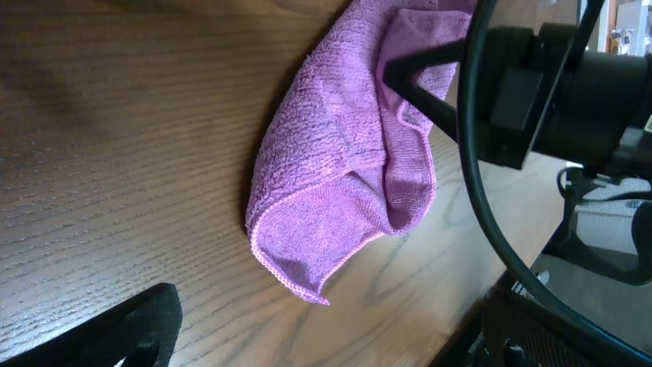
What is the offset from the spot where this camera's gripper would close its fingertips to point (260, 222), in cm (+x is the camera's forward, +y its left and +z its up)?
(9.3, 3.8, 1.2)

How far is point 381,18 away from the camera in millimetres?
239

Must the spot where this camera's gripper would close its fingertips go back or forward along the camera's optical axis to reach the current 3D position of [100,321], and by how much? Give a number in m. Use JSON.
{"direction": "back", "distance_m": 0.027}

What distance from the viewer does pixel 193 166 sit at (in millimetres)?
169

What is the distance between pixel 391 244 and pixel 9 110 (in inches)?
10.40

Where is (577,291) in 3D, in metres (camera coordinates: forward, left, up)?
(2.634, -2.001, -0.860)

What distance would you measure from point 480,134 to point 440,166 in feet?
0.63

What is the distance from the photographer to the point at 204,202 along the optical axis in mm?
175

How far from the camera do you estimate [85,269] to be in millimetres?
141

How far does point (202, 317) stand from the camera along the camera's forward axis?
18.1 centimetres

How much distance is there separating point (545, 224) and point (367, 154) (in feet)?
2.08

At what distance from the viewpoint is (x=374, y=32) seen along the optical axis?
235 mm

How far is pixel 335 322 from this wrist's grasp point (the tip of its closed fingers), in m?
0.18

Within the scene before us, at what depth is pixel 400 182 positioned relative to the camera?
0.848 feet

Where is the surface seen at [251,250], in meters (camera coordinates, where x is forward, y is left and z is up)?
(0.198, 0.046, -0.040)

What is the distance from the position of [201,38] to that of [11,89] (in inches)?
3.08

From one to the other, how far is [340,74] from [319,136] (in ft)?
0.17

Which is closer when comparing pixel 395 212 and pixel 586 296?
pixel 395 212

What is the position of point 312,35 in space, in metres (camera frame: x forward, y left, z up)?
(0.211, 0.010, 0.095)

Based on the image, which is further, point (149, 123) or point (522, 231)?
point (522, 231)

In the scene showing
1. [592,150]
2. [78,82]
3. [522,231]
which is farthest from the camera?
[522,231]

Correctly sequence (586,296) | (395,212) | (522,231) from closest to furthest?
1. (395,212)
2. (522,231)
3. (586,296)

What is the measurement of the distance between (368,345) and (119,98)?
26.8 centimetres

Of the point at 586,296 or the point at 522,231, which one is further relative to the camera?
the point at 586,296

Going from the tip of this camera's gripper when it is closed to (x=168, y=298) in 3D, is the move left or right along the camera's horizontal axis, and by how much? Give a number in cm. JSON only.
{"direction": "left", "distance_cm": 4.3}

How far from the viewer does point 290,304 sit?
8.88 inches

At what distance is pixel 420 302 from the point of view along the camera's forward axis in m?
0.35
